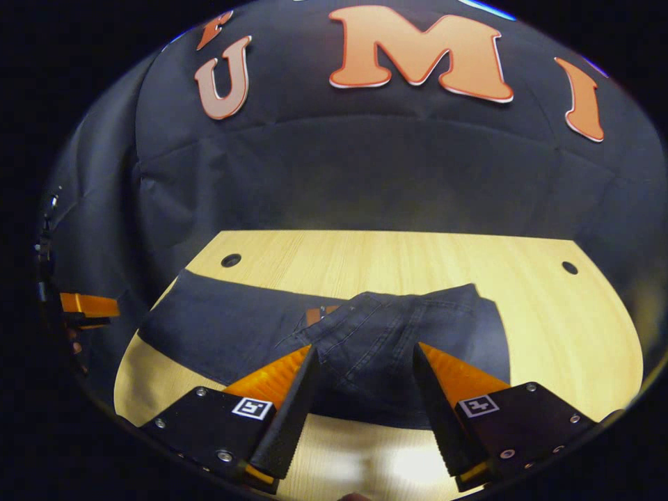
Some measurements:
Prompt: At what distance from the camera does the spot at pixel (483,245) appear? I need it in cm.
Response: ~48.0 cm

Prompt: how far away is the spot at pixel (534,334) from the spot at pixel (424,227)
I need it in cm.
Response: ~39.8 cm

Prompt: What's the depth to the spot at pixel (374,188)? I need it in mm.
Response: ~504 mm

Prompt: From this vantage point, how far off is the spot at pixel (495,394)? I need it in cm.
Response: ~5.6 cm

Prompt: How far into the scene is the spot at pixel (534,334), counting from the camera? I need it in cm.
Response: ~23.9 cm

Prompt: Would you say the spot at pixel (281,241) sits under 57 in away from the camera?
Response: Yes

